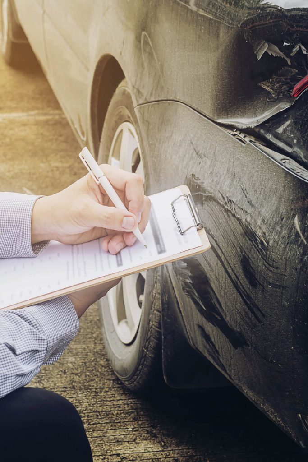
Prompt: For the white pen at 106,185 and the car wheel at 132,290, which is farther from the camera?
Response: The car wheel.

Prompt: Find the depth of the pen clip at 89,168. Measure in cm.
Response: 96.6 centimetres.

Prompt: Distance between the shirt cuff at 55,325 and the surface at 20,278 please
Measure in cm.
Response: 7.9 centimetres.

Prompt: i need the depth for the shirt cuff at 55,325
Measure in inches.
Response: 37.5 inches.

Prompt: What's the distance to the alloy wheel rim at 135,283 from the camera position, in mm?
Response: 1348 millimetres.

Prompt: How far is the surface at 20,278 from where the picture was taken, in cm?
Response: 96.6 centimetres.

